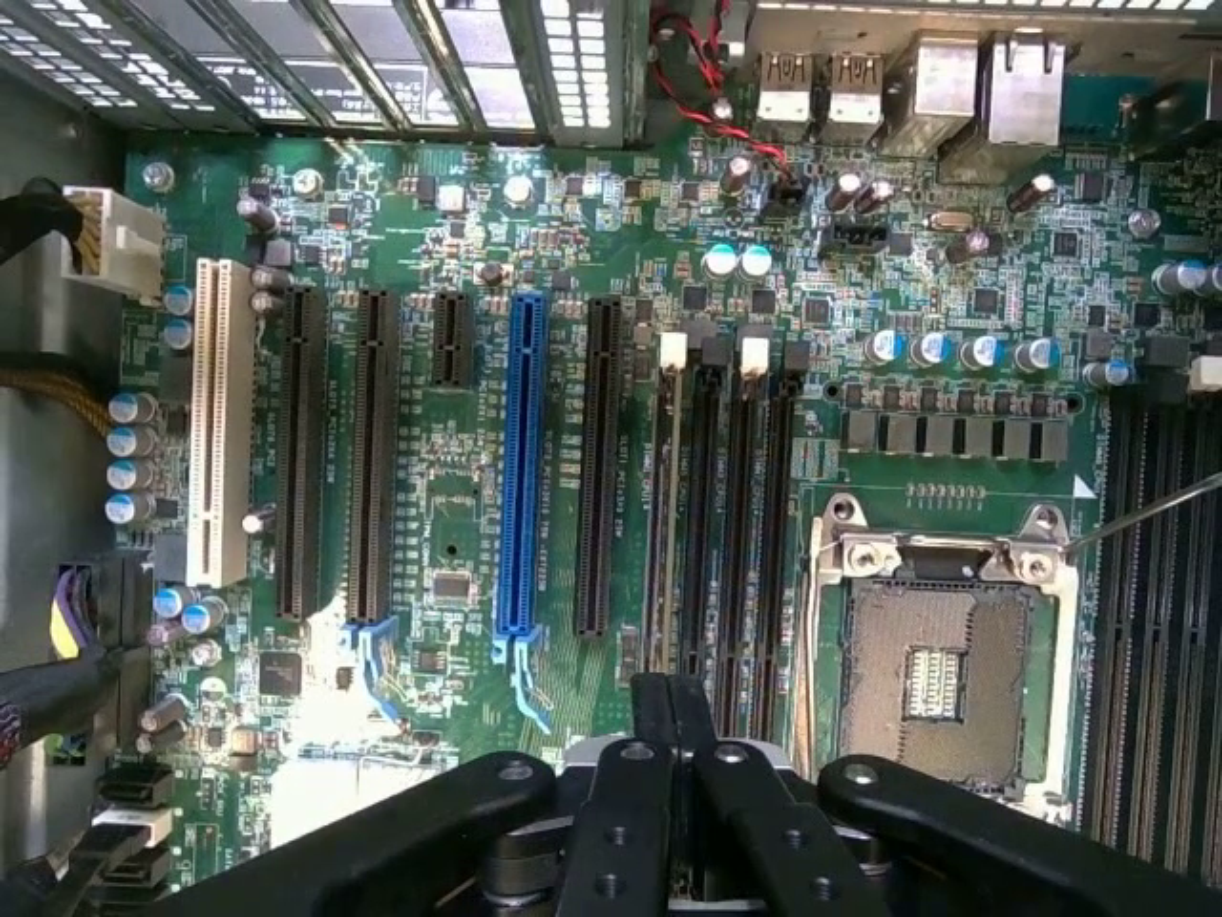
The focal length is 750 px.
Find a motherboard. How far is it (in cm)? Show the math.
Location: (537, 428)
Endpoints: (126, 511), (1100, 504)
Size in the image = sqrt((1100 - 126)**2 + (511 - 504)**2) = 974 px
Physical size ~ 26.6 cm
Distance from the camera = focal length * physical size / size in the image = 750 * 26.6 / 974 = 20.5 cm
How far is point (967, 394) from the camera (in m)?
0.20
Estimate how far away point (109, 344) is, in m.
0.21
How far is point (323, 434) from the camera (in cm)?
20.9
